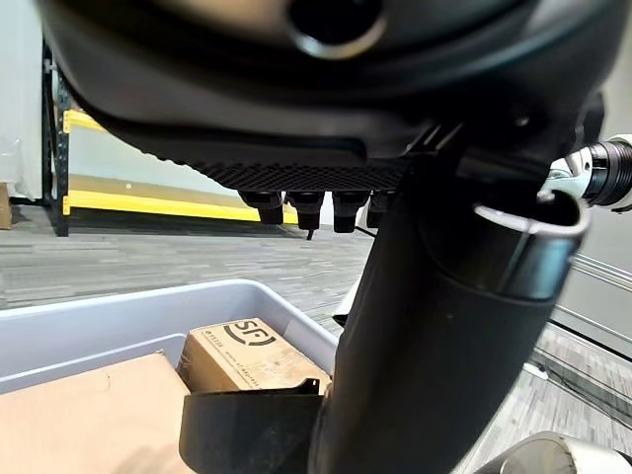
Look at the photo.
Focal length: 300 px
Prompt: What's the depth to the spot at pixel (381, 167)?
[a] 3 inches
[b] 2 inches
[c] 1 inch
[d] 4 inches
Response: a

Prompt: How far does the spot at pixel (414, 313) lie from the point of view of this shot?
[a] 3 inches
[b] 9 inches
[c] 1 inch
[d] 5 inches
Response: a

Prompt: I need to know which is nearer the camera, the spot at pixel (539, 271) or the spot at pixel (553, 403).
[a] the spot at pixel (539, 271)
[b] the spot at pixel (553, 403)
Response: a

